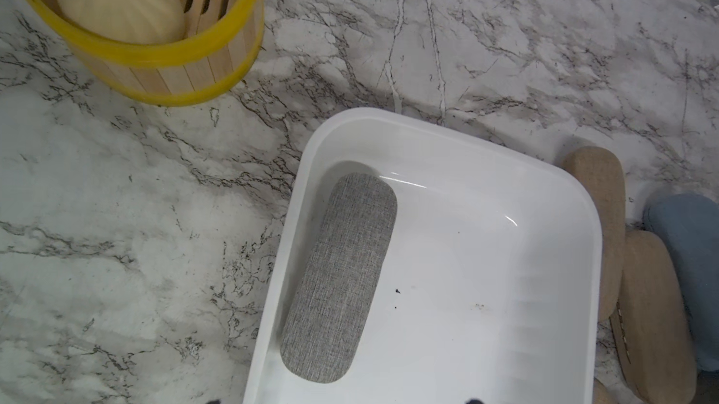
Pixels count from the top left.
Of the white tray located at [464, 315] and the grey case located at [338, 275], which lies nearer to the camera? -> grey case
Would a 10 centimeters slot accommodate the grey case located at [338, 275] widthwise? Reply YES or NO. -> YES
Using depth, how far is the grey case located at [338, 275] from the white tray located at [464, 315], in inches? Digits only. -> 5.3
